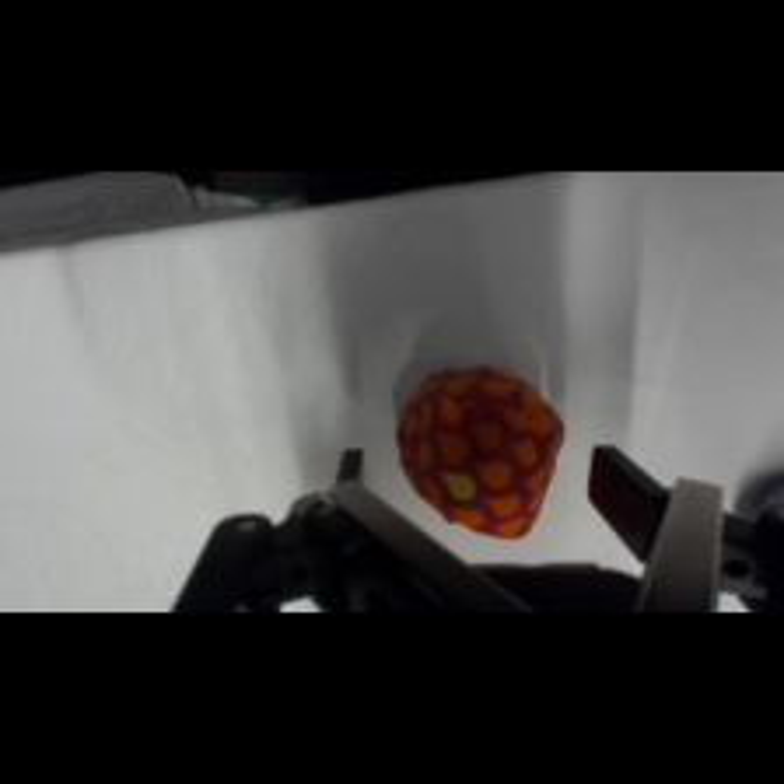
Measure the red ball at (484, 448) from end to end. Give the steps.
Real size ≈ 6.0 cm
Edges: (400, 418), (551, 473)
Apparent size = √((551 - 400)² + (473 - 418)²) = 161 px
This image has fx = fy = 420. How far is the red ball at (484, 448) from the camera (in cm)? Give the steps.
Depth = focal length × real size / apparent size = 420 × 6.0 / 161 = 15.7 cm
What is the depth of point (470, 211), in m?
0.170
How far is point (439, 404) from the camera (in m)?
0.157
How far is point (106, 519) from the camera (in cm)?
21.9
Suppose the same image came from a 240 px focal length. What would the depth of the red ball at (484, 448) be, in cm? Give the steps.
Depth = focal length × real size / apparent size = 240 × 6.0 / 161 = 8.9 cm
